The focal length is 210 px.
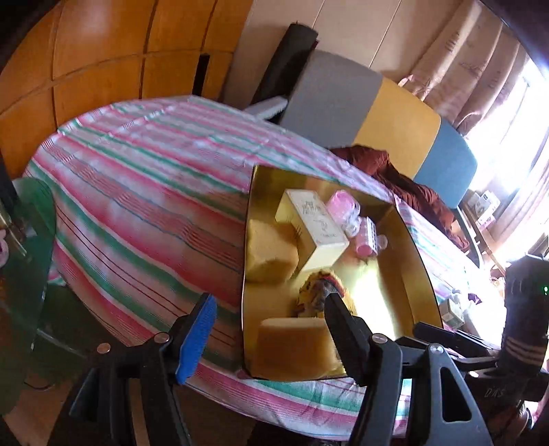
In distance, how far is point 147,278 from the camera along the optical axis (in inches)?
7.67

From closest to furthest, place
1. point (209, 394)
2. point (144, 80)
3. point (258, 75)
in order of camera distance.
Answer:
point (209, 394) < point (144, 80) < point (258, 75)

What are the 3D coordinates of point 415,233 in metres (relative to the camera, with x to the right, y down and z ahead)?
(0.350, -0.016, 0.420)

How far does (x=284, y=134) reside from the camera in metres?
0.520

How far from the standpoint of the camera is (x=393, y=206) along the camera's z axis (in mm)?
346

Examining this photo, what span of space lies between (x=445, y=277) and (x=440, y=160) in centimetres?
80.9

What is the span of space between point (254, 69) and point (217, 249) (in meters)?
1.318

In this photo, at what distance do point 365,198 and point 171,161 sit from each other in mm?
352

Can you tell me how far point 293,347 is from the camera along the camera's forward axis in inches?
4.57

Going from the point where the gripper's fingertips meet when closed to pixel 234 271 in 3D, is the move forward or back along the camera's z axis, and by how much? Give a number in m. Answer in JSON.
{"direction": "forward", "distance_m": 0.104}

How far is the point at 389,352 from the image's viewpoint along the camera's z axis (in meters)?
0.064

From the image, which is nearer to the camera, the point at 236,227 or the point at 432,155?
the point at 236,227

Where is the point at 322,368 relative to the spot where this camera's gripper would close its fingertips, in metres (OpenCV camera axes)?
(0.032, 0.043, -0.022)

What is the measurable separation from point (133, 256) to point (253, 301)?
0.473ft

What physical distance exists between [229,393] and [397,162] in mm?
1126

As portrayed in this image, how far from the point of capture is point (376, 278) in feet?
0.950

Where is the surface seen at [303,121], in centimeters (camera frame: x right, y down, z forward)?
(16.7, -58.7, 92.1)

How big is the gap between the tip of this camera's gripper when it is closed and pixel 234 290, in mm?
99

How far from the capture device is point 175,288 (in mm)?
199

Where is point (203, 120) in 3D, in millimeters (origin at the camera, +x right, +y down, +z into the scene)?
(-169, -307, 463)

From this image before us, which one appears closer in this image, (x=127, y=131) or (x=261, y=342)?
(x=261, y=342)

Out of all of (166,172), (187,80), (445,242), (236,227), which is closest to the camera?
(236,227)

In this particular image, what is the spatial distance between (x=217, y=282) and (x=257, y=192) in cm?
16.3

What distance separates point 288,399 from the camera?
16.2 cm

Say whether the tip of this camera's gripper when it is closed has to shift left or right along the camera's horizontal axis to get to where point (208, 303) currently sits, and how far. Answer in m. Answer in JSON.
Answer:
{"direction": "left", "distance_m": 0.033}

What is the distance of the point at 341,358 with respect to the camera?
83 mm

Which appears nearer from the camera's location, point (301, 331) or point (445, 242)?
point (301, 331)
